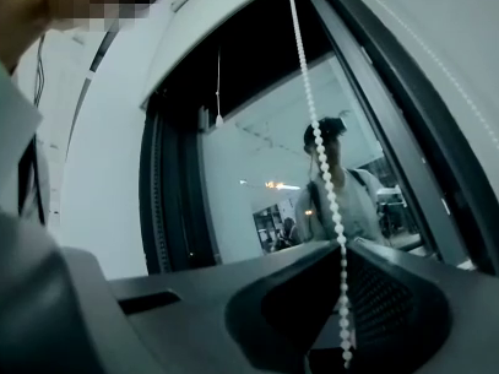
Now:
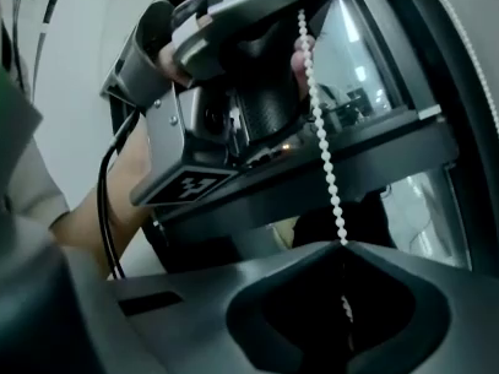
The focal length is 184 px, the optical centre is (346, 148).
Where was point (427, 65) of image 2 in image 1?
[458, 217]
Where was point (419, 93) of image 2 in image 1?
[450, 249]
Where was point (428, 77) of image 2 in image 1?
[459, 230]
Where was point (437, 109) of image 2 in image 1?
[467, 264]
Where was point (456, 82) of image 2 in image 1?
[489, 247]
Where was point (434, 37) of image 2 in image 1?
[468, 200]
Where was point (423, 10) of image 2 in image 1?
[456, 167]
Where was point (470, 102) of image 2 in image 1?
out of view
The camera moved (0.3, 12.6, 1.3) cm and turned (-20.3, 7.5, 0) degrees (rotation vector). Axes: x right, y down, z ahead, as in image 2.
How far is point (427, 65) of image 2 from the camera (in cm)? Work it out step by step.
In image 1: (458, 217)
Lens distortion: too large to triangulate
Depth by eye ~ 23.9 cm
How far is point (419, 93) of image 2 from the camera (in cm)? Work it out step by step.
In image 1: (450, 249)
Lens distortion: too large to triangulate
Depth by eye ~ 24.2 cm
